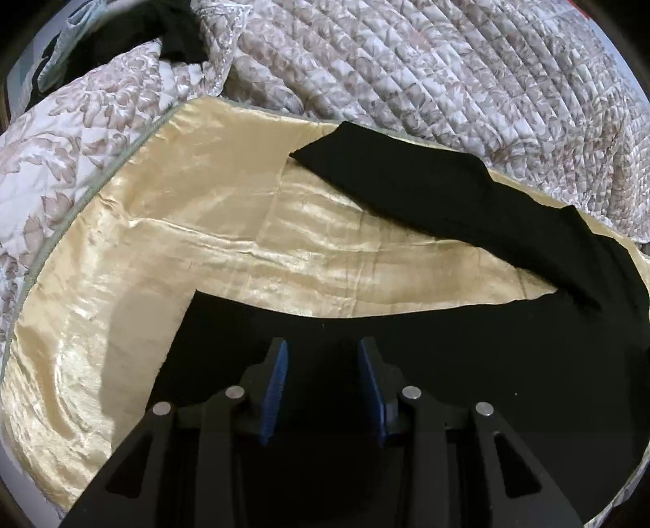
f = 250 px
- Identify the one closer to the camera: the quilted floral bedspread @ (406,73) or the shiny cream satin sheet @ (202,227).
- the shiny cream satin sheet
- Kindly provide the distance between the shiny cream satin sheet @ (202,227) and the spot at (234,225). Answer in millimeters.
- 24 millimeters
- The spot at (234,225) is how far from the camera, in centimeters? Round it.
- 17 centimeters
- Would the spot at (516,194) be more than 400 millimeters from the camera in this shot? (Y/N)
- N
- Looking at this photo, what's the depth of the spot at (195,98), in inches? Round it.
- 10 inches
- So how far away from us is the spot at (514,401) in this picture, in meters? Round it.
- 0.10 meters
